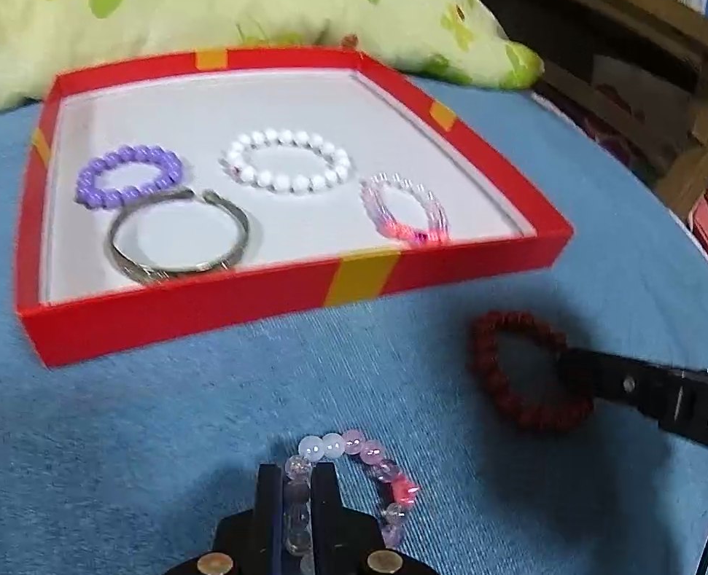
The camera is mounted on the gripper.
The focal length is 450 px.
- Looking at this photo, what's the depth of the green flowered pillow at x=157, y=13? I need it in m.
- About 0.300 metres.
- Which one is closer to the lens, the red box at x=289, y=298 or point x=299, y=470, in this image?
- Point x=299, y=470.
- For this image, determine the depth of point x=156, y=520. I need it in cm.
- About 11.1 centimetres.
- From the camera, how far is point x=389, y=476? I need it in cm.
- About 13.6 centimetres.
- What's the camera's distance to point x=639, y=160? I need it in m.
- About 0.736 metres.
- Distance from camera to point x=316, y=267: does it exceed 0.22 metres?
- No.
